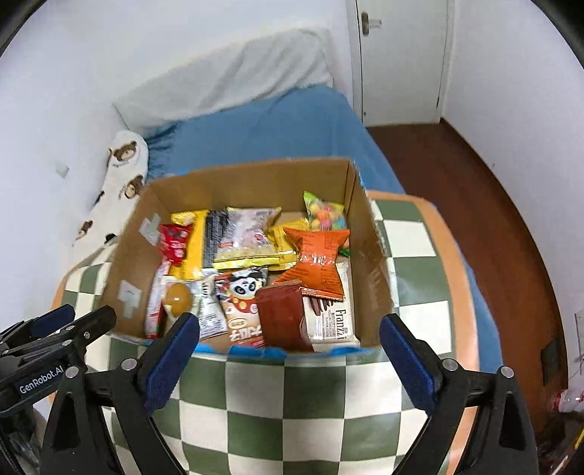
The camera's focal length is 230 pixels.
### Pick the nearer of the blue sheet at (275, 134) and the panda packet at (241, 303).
From the camera's viewpoint, the closer of the blue sheet at (275, 134) and the panda packet at (241, 303) is the panda packet.

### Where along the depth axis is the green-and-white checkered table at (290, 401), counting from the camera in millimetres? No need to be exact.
The range from the camera to the green-and-white checkered table at (290, 401) is 240mm.

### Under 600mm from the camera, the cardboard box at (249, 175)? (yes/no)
yes

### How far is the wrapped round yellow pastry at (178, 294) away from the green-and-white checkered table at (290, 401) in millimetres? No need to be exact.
A string stretched from the wrapped round yellow pastry at (178, 294) to the green-and-white checkered table at (290, 401) would measure 199mm.

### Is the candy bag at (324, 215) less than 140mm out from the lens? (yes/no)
no

